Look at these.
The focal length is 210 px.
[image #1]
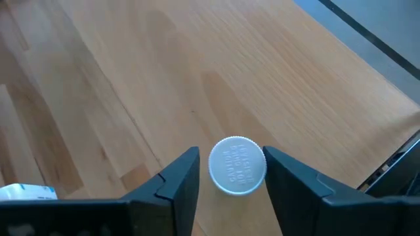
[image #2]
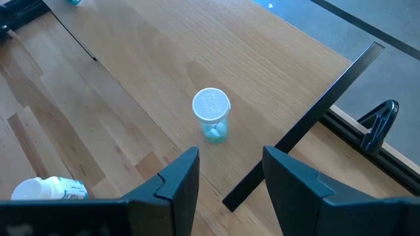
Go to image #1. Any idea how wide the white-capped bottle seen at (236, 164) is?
1.0 inches
